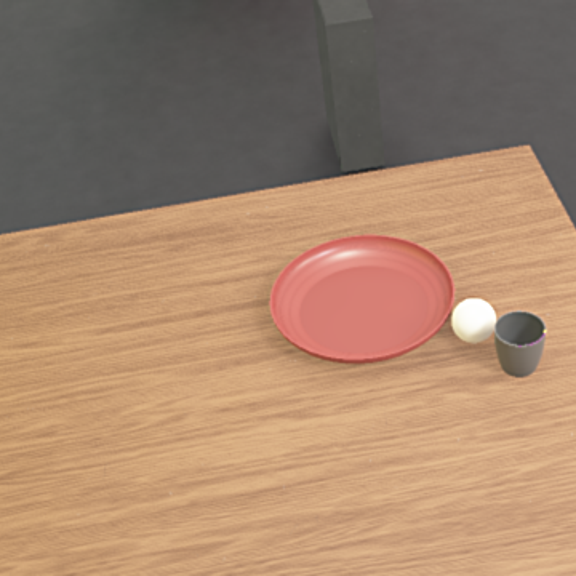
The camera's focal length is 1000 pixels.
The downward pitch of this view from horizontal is 41 deg.
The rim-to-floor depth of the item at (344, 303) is 2.1 cm.
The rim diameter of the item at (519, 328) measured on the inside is 4.5 cm.
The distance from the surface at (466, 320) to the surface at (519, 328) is 5.1 cm.
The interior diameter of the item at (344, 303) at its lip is 18.5 cm.
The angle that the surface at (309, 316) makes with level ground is 0 deg.
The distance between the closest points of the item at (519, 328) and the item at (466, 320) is 1.3 cm.
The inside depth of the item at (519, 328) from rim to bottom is 4.4 cm.
